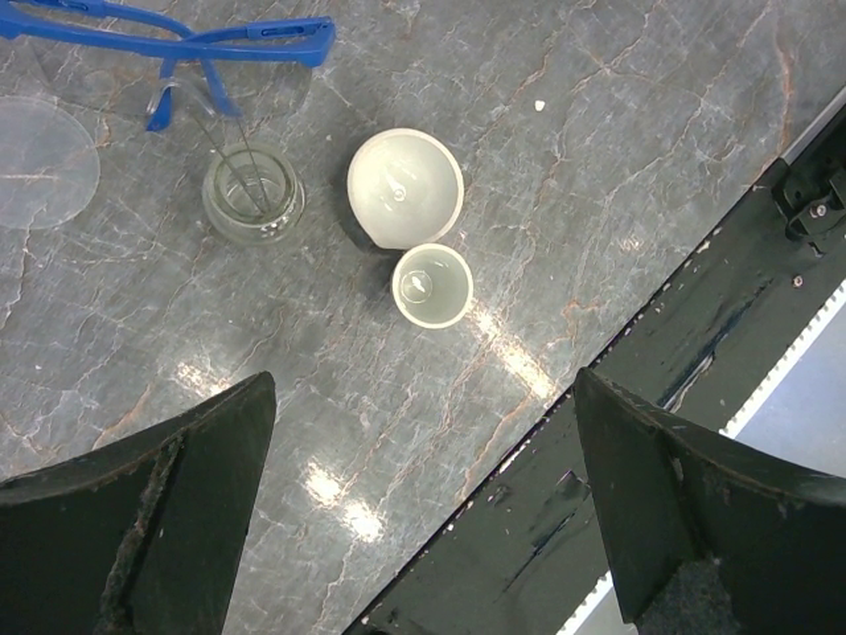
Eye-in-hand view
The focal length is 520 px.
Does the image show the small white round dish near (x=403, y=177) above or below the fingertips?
above
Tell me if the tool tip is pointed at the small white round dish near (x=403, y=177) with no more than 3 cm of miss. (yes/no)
no
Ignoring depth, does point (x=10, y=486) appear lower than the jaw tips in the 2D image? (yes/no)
yes
